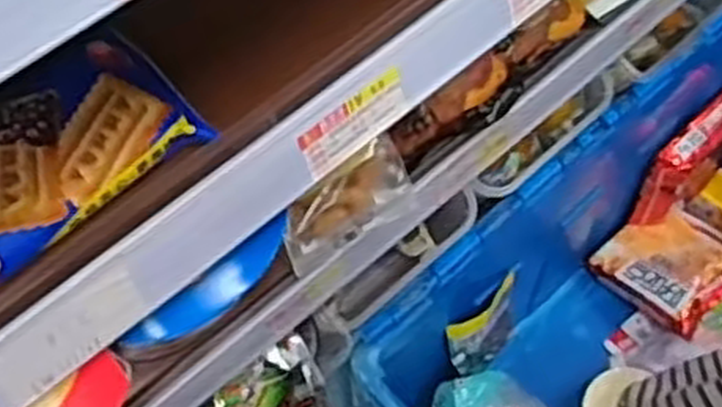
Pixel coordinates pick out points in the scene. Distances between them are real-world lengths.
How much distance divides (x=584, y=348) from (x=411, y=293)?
1.214 ft

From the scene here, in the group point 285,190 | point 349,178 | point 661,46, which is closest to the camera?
point 285,190

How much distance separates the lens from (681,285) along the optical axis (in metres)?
0.987

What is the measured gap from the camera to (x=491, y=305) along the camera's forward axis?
879 millimetres

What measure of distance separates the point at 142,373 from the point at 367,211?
0.164 metres

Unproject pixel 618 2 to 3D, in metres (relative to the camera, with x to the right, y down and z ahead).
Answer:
(0.184, -0.143, 0.687)

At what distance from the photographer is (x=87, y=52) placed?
1.419 feet

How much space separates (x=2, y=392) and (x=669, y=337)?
0.751m

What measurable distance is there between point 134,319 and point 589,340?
0.709 meters

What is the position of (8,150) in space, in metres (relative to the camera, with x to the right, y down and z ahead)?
(-0.145, -0.022, 0.400)

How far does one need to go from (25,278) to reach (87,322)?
3.8cm

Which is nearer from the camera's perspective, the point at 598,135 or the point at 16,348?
the point at 16,348

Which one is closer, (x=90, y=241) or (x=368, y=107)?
(x=90, y=241)

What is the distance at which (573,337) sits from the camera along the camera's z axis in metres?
1.055

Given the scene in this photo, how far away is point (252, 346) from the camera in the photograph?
2.029ft

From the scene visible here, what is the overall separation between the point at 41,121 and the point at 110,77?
0.115ft

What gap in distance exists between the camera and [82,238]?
15.97 inches

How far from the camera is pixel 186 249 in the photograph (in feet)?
1.443

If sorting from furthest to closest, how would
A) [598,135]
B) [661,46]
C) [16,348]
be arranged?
[661,46] > [598,135] > [16,348]

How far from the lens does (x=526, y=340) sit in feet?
3.426

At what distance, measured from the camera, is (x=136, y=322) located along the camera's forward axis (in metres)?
0.442

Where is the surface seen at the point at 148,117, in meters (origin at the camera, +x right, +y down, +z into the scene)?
(-0.090, -0.037, 0.411)

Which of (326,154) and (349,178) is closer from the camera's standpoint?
(326,154)
